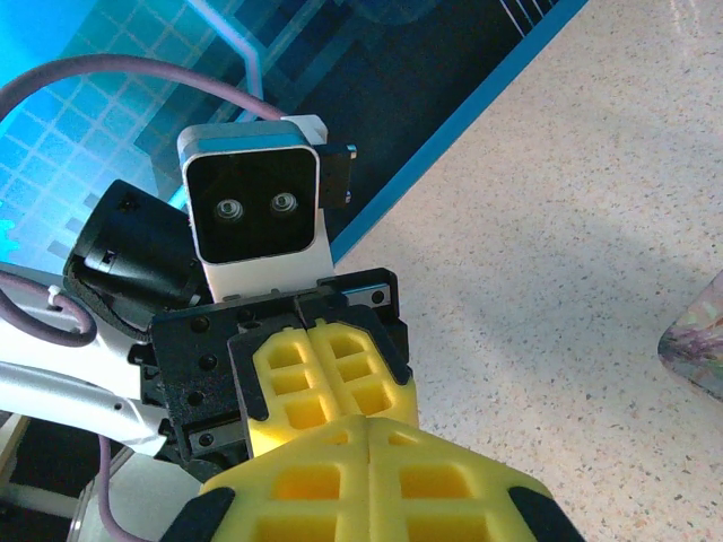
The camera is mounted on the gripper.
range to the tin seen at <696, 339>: 0.191 meters
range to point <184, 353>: 0.158 meters
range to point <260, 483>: 0.065 meters
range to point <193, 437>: 0.167 meters
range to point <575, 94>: 0.475 meters
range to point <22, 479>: 1.651 meters
